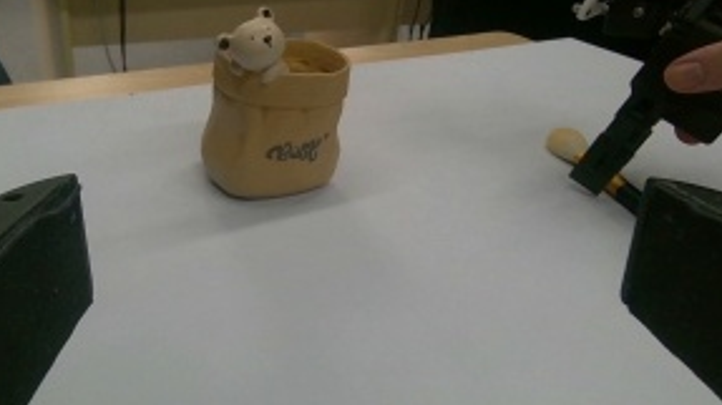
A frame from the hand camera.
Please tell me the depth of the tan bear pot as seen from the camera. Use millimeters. 299 mm
